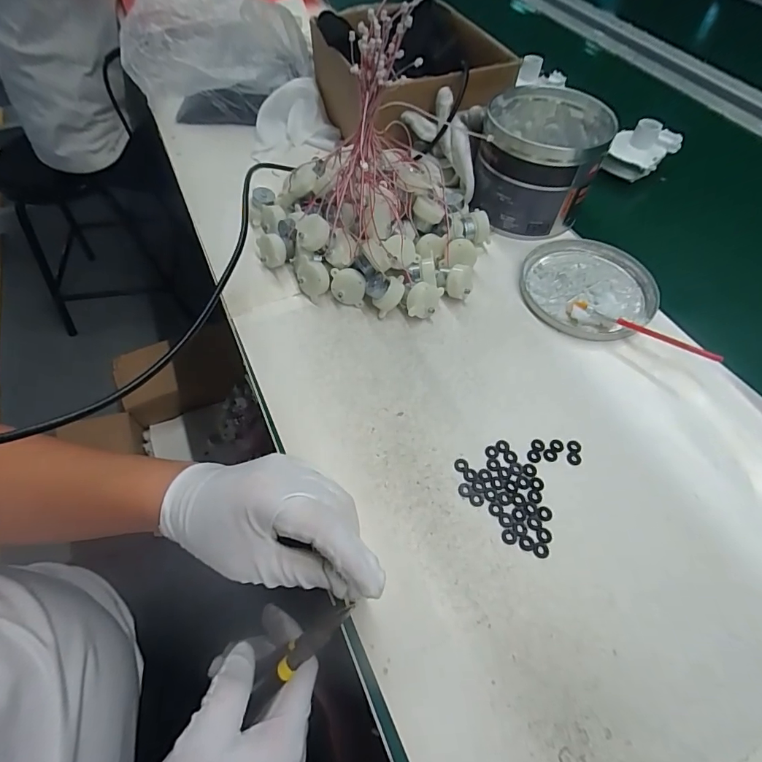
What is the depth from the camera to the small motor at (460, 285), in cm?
41.0
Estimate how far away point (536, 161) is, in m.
0.420
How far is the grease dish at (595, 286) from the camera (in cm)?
43.1
